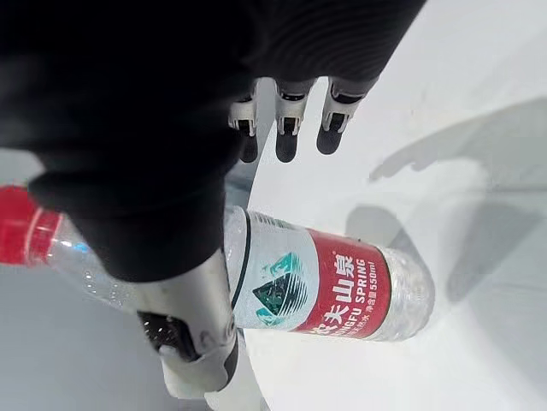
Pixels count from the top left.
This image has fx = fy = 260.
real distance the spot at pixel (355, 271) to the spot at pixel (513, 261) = 72 mm.
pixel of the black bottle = Not visible.
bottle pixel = (325, 287)
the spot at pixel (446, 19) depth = 210 mm.
